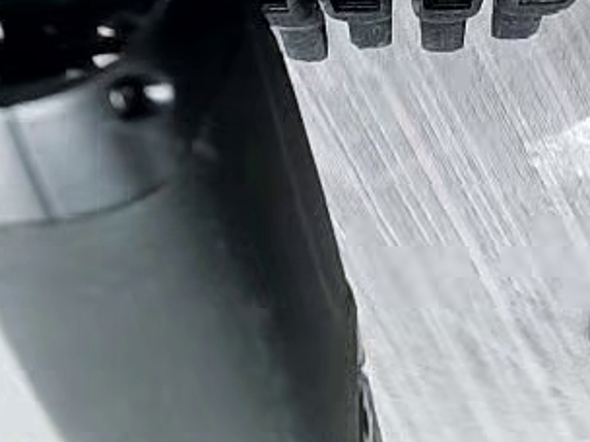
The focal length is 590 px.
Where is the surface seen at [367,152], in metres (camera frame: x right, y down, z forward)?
(0.078, -0.073, 0.622)

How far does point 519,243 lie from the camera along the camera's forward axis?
59.2cm

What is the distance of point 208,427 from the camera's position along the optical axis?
58 millimetres

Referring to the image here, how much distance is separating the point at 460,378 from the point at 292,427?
2.184 feet

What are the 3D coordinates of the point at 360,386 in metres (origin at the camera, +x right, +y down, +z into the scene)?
(0.010, 0.025, 0.090)

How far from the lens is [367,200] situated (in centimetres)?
64.3

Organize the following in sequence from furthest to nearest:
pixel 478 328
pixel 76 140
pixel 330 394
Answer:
pixel 478 328, pixel 330 394, pixel 76 140

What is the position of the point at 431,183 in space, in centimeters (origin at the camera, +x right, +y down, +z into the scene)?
(14.5, -3.9, 60.6)

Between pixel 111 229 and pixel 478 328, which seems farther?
pixel 478 328

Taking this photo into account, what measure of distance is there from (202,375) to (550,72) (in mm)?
549

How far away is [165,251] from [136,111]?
1.1 cm

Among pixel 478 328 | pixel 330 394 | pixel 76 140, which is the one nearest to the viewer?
pixel 76 140

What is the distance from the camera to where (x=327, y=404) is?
0.069m

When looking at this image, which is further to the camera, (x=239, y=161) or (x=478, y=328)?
(x=478, y=328)

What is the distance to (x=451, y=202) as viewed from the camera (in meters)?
0.605

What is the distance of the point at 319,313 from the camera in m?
0.066

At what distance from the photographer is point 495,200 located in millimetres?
585

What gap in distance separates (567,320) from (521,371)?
84 mm

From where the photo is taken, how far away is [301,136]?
0.229 feet

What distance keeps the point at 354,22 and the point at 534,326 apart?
0.571 meters

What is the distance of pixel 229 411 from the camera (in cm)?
5.9

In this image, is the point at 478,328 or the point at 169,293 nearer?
the point at 169,293

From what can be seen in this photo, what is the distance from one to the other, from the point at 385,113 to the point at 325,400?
0.554m
